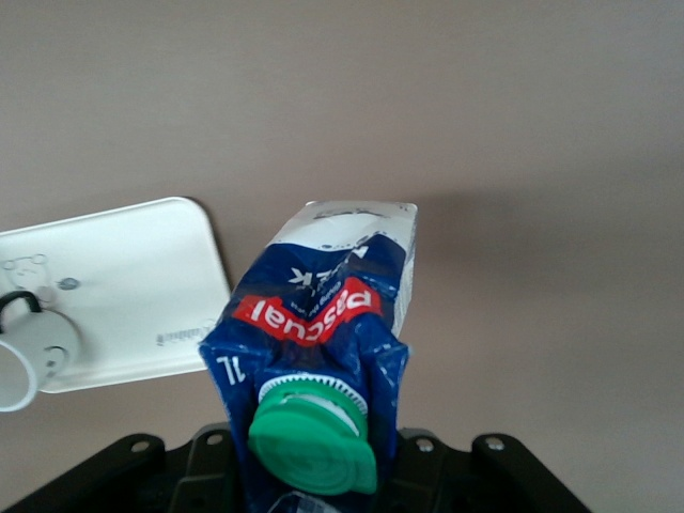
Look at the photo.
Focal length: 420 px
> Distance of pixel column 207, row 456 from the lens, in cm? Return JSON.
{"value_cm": 11.1}
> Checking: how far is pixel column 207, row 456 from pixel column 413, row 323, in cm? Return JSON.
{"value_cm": 41.7}
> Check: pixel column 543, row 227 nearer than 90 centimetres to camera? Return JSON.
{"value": true}
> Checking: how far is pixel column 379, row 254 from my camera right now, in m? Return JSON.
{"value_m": 0.175}
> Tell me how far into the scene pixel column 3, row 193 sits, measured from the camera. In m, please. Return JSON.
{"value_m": 0.485}
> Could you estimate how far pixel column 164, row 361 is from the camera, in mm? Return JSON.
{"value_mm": 536}
